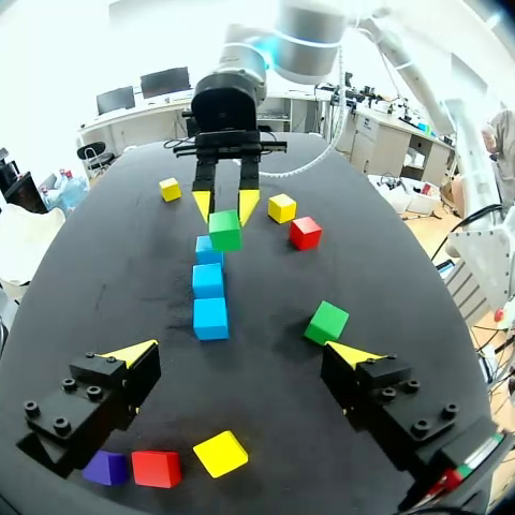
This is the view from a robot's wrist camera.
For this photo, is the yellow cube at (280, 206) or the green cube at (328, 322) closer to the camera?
The green cube sits closer.
